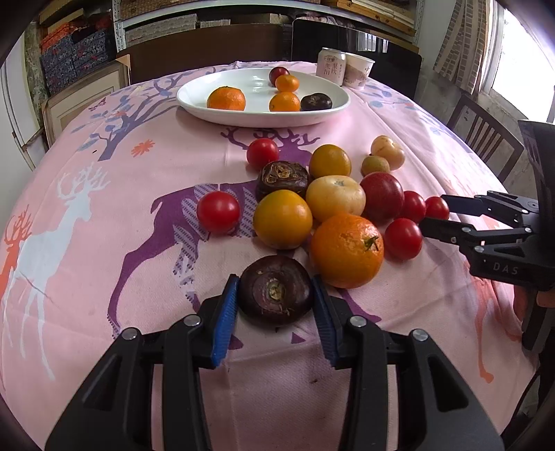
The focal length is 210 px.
(1) If you cut out the dark chestnut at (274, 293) and the paper cup and pasted them in a row reversing their left-to-right order, which would be leftmost, the paper cup or the dark chestnut?
Solution: The paper cup
(2) In 'the paper cup is ___ the camera than the orange at (347, 245)', which phrase, closer to or farther from, would make the sentence right?
Solution: Farther from
(3) Is the paper cup's center x pixel coordinate greater than the dark chestnut's?
Solution: Yes
